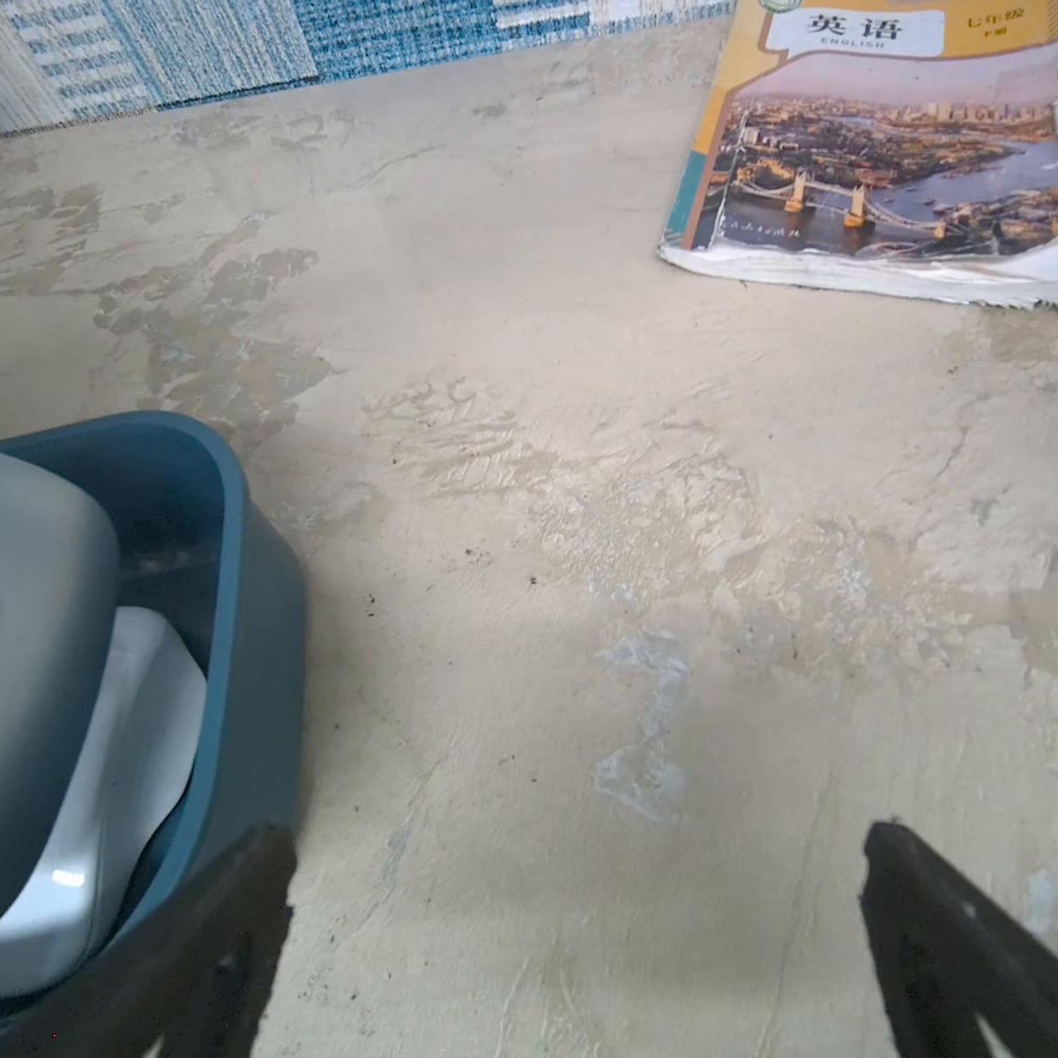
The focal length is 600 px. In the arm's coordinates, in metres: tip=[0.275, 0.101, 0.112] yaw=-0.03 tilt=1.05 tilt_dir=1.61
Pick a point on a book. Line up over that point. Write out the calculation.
Book: at (896, 155)
Spot straight below the gripper: (618, 899)
Error right in the picture: about 0.151 m
Error up in the picture: about 0.305 m
Picture right, in the arm's axes = (cos(yaw), sin(yaw)) = (cos(-0.03), sin(-0.03)) = (1.000, -0.030)
Picture up, in the arm's axes = (-sin(yaw), cos(yaw)) = (0.030, 1.000)
Move = error right * picture right + error up * picture up = 0.151 * (1.000, -0.030) + 0.305 * (0.030, 1.000) = (0.160, 0.300) m
Goal = tip + move = (0.275, 0.101) + (0.160, 0.300) = (0.435, 0.401) m
Length of the move = sqrt(0.160^2 + 0.300^2) = 0.340 m
Already lined up (within 0.02 m)? 0.340 >= 0.02, so no
